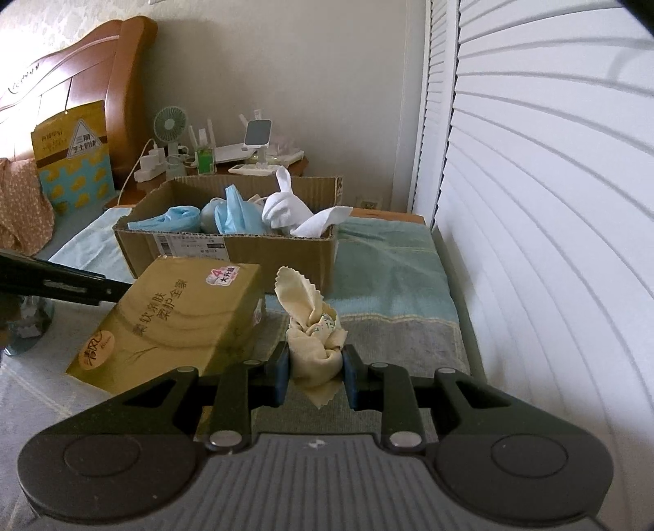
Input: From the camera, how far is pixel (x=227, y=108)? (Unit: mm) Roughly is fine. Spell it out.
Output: eight hundred thirty-seven millimetres
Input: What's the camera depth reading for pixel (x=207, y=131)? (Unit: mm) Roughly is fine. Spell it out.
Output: eight hundred eighty-three millimetres
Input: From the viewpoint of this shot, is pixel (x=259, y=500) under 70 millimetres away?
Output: yes
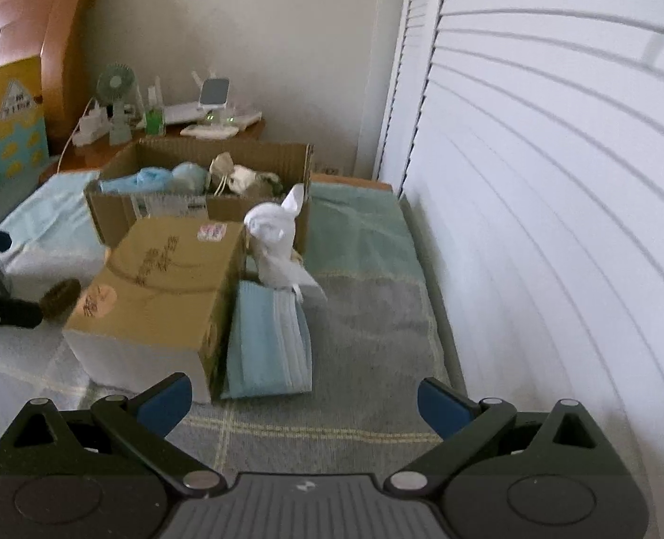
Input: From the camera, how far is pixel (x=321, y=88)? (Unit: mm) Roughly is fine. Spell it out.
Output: eight hundred eighty-nine millimetres
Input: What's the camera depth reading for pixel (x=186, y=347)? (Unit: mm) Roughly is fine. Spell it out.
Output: one hundred seventy-four millimetres
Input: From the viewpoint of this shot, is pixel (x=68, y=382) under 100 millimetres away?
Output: no
